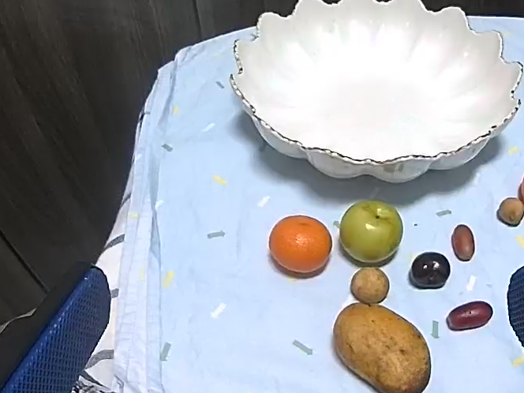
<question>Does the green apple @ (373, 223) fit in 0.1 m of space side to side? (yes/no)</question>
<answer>Yes</answer>
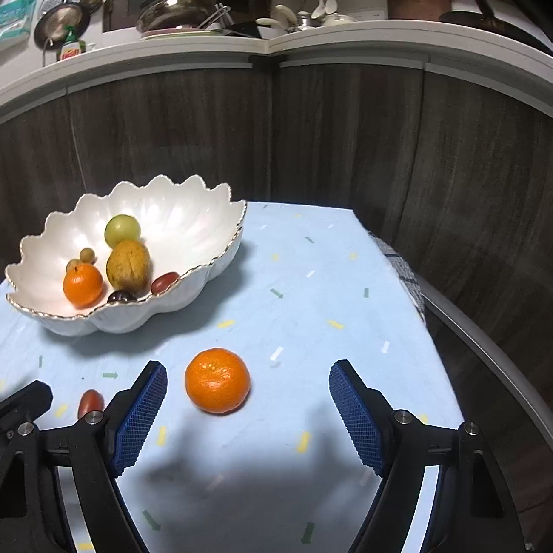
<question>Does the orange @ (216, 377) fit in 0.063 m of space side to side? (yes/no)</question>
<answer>Yes</answer>
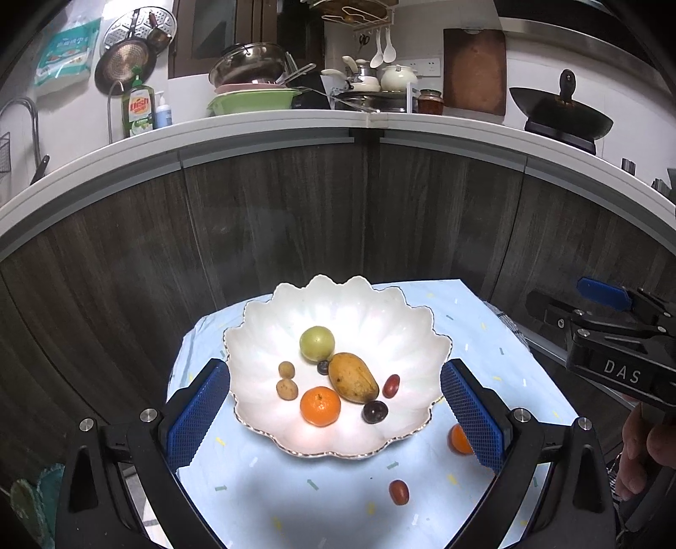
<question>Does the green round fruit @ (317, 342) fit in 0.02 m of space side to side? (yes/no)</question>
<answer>No</answer>
